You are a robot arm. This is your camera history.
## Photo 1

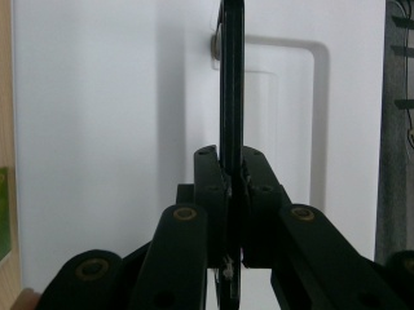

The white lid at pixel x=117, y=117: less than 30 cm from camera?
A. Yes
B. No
A. Yes
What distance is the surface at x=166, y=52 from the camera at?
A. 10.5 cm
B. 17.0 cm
B. 17.0 cm
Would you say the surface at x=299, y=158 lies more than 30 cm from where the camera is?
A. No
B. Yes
A. No
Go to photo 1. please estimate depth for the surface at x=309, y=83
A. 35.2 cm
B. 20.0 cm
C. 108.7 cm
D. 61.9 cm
B. 20.0 cm
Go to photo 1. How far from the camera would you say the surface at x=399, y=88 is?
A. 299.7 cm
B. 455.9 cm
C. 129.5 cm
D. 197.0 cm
C. 129.5 cm
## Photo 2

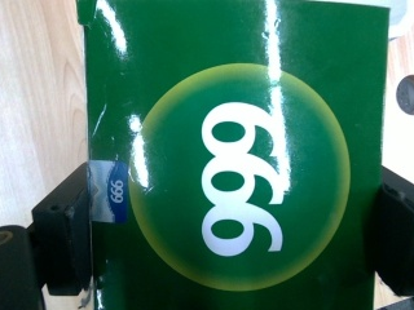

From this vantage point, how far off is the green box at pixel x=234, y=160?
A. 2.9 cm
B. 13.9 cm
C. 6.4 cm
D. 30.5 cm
C. 6.4 cm
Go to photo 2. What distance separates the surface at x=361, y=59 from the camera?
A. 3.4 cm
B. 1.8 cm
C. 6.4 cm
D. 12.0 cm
C. 6.4 cm
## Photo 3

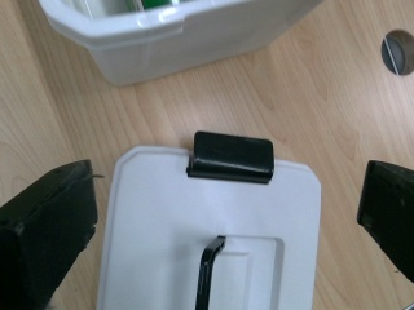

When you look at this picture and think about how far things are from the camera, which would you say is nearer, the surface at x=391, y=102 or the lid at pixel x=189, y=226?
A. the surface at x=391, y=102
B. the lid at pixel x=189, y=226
B. the lid at pixel x=189, y=226
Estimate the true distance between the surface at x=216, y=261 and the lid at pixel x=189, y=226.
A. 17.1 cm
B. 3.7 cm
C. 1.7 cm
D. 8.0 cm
B. 3.7 cm
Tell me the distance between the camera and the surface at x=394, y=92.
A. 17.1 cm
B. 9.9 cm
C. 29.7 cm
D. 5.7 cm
C. 29.7 cm
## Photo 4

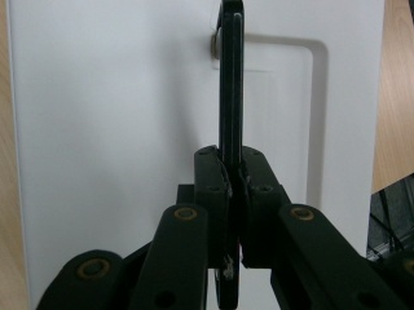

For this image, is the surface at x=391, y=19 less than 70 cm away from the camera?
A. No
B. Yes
B. Yes
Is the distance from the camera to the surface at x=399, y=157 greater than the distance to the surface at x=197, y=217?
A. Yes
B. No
A. Yes
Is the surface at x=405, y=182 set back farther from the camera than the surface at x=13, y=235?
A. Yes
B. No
A. Yes
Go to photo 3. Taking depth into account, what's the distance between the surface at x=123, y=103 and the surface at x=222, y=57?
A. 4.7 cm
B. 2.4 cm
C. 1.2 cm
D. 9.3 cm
D. 9.3 cm
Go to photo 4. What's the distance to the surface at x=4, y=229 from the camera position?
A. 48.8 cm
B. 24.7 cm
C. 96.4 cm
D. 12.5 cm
B. 24.7 cm
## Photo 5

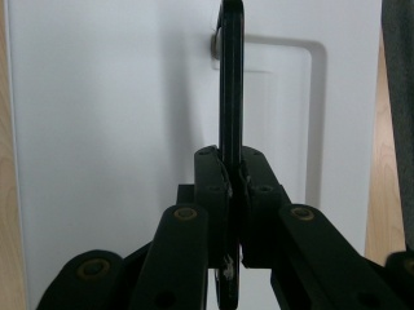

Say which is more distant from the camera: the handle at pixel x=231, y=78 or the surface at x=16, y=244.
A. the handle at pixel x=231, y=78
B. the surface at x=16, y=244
B. the surface at x=16, y=244
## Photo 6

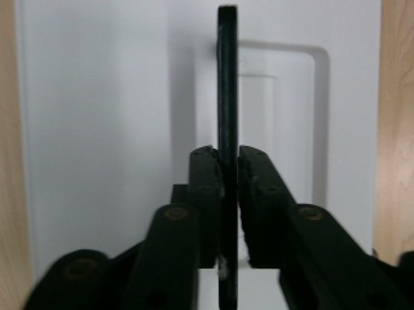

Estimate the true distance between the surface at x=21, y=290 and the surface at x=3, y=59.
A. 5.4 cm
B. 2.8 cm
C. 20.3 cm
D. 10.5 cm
C. 20.3 cm
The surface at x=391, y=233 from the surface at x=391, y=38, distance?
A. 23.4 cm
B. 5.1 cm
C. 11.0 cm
A. 23.4 cm
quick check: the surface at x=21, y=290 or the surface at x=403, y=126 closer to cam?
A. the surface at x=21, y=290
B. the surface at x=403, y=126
A. the surface at x=21, y=290
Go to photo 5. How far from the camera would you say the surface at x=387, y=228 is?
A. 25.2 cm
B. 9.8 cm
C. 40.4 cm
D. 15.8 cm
C. 40.4 cm
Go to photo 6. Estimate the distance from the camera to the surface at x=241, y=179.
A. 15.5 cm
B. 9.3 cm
B. 9.3 cm
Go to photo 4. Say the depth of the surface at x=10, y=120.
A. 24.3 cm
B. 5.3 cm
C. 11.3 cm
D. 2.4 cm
A. 24.3 cm
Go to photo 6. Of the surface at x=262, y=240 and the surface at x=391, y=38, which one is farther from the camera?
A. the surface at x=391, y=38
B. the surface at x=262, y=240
A. the surface at x=391, y=38
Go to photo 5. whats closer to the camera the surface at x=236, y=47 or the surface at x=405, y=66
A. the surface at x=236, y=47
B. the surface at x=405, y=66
A. the surface at x=236, y=47
